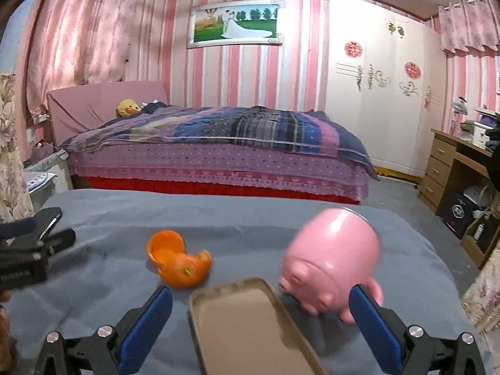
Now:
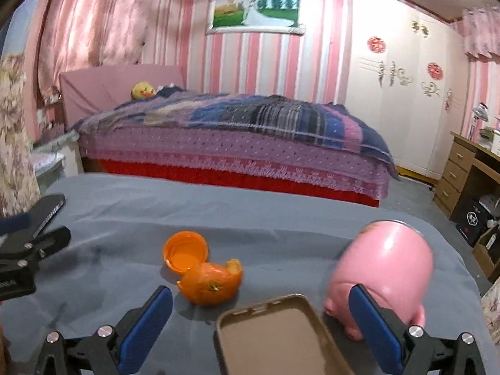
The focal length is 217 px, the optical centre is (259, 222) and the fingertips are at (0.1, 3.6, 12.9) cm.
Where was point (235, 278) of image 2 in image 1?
[205, 264]
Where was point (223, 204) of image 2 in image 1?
[200, 208]
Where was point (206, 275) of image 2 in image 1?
[181, 263]
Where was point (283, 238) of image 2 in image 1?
[247, 232]
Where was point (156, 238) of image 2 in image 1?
[142, 238]
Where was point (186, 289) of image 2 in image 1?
[165, 275]
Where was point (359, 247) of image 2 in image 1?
[307, 232]
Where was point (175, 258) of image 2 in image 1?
[157, 253]
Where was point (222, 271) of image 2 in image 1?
[194, 259]
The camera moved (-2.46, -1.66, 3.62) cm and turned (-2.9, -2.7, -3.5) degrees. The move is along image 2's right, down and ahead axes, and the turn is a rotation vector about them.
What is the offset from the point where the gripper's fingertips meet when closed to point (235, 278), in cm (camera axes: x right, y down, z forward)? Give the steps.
In image 1: (205, 264)
Lens distortion: small
With the camera's turn undone = (205, 264) rotated by (2.9, 2.7, 3.5) degrees = (214, 249)
Shift in y = 249 - 278 = -29 px
Pixels from centre = 249 - 222 = 27 px
Depth = (focal length · move down - pixels from centre · move ahead) / shift = (217 · (-1.66) - 27 · 3.62) / (-29) = (-360.22 - 97.74) / (-29) = -457.96 / (-29) = 15.8 cm
Right of the camera = (x - centre x) · depth / focal length = (235 - 259) · 15.8 / 217 = -1.7 cm
Down from the camera = (y - centre y) · depth / focal length = (278 - 222) · 15.8 / 217 = 4.1 cm
From the fingertips = (right, down, depth) - fingertips = (-1.7, 4.1, 15.8) - (0.1, 3.6, 12.9) = (-1.8, 0.5, 2.9) cm
Would the fingertips close on that exact spot? no
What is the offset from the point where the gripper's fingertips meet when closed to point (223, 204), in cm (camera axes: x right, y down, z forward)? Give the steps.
In image 1: (200, 208)
Lens distortion: too large to triangulate
Estimated depth ≈ 25.3 cm
Right of the camera = (x - centre x) · depth / focal length = (223 - 259) · 25.3 / 217 = -4.2 cm
Down from the camera = (y - centre y) · depth / focal length = (204 - 222) · 25.3 / 217 = -2.1 cm
From the fingertips = (right, down, depth) - fingertips = (-4.2, -2.1, 25.3) - (0.1, 3.6, 12.9) = (-4.3, -5.7, 12.4) cm
Would the fingertips close on that exact spot? no
